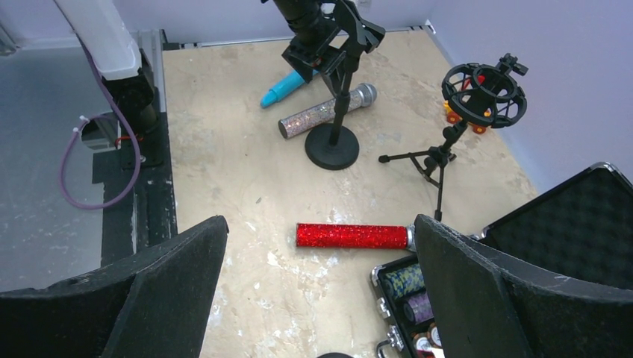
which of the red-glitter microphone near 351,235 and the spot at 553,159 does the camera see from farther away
the spot at 553,159
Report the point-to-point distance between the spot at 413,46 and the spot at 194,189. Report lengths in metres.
~0.678 metres
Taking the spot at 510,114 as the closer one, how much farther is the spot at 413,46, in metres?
~0.130 metres
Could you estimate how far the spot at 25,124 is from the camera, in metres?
~0.594 metres
